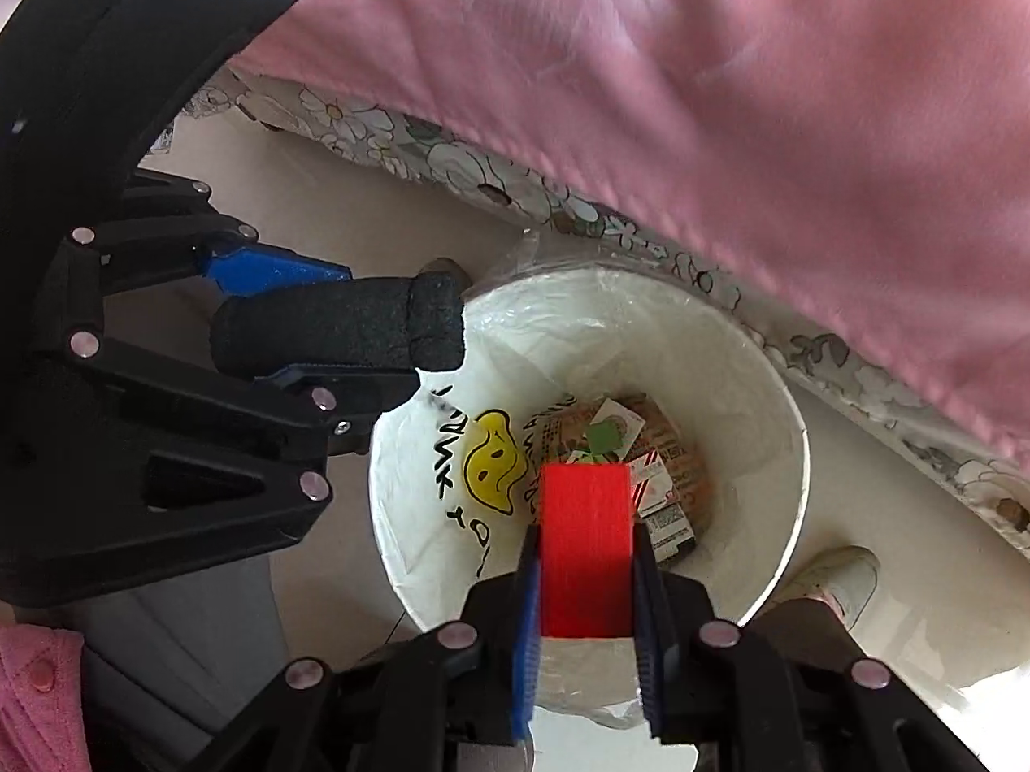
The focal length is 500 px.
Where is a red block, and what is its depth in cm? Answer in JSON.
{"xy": [588, 513], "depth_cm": 11.0}
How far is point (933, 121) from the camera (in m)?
0.077
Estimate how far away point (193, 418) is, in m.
0.081
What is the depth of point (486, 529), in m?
0.385
